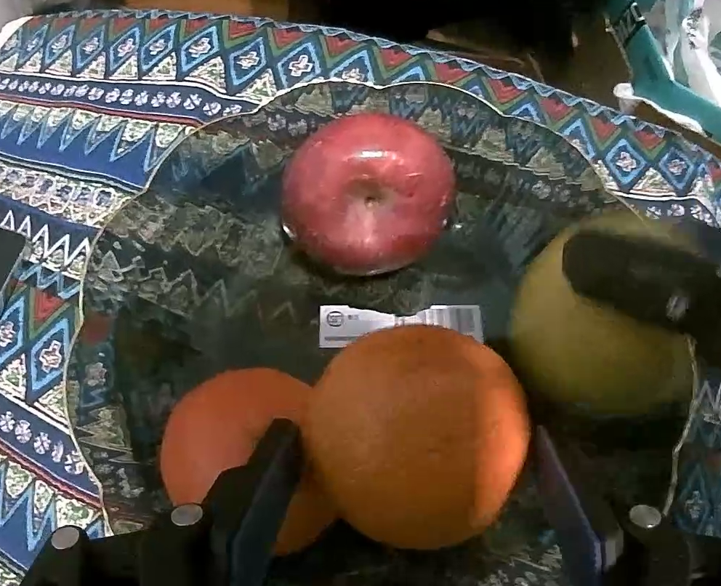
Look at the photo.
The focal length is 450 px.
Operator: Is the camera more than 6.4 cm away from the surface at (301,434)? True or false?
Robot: True.
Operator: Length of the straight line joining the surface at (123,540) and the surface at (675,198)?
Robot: The surface at (123,540) and the surface at (675,198) are 29.8 cm apart.
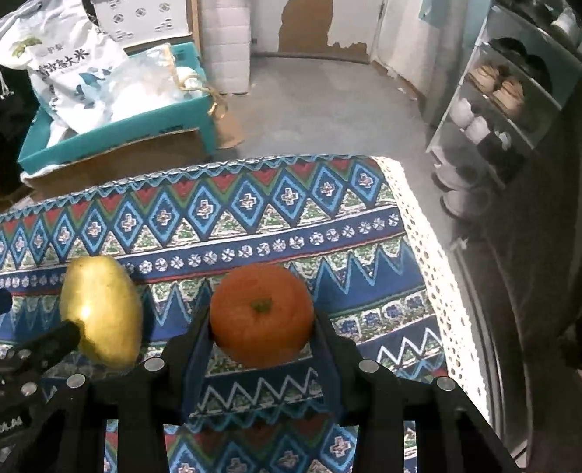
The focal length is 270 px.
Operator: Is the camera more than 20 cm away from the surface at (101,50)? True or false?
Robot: True.
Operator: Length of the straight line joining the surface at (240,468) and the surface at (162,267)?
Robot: The surface at (240,468) and the surface at (162,267) are 16.9 cm apart.
